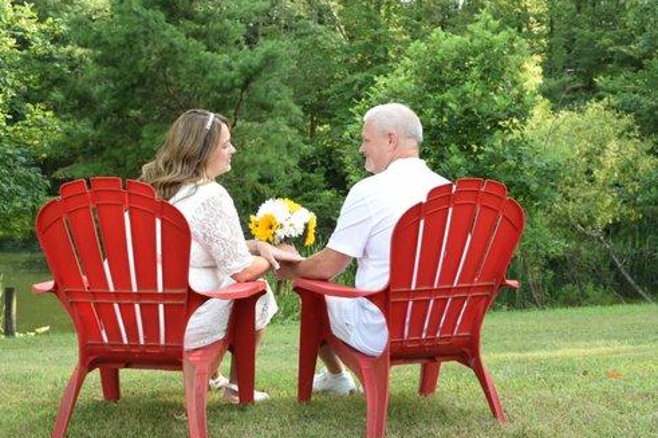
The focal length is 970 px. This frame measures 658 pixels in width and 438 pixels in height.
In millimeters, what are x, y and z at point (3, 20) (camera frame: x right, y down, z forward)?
(-3774, -2299, 11216)

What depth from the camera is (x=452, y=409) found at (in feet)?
13.3

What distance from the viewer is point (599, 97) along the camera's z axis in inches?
952

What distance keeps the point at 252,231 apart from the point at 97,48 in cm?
1382

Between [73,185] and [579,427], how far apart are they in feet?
6.80

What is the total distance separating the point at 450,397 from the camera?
14.3ft

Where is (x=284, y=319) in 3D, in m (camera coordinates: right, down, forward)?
(-0.58, 1.32, 12.80)

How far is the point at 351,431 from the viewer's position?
365 cm

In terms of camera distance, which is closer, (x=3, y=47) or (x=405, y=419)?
(x=405, y=419)

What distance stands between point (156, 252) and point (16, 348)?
244 inches

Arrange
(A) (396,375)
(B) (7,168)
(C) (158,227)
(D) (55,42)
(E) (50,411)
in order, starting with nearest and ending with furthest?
(C) (158,227)
(E) (50,411)
(A) (396,375)
(B) (7,168)
(D) (55,42)

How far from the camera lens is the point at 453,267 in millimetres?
3721

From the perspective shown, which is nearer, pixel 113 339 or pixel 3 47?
pixel 113 339

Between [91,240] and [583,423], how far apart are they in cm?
197

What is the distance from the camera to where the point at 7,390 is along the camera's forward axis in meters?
4.83

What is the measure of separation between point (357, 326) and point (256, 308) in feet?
2.11

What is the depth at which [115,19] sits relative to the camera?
56.4 feet

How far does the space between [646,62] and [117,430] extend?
18.0 metres

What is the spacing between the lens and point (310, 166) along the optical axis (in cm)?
2428

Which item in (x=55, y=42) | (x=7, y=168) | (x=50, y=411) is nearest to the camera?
(x=50, y=411)

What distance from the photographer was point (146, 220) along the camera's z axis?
137 inches

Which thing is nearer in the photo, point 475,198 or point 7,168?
point 475,198

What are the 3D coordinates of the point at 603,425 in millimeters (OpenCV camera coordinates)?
(1030, 774, 3648)
